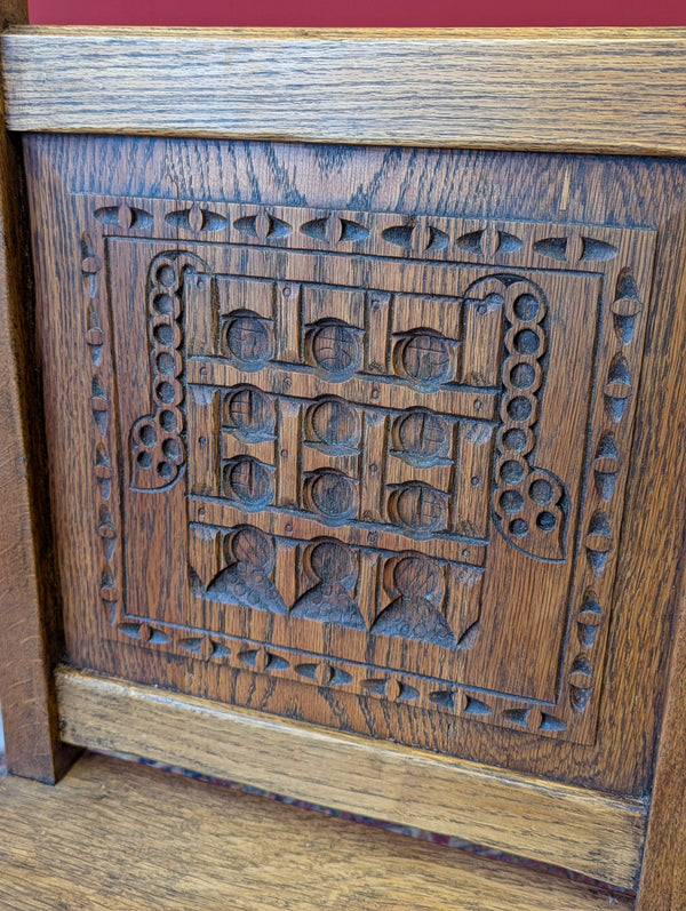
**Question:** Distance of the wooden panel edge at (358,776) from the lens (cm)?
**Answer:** 87.6 centimeters.

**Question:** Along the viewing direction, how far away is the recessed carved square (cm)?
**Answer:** 82.3 centimeters.

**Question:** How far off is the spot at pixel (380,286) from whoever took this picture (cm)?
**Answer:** 79.1 centimeters.

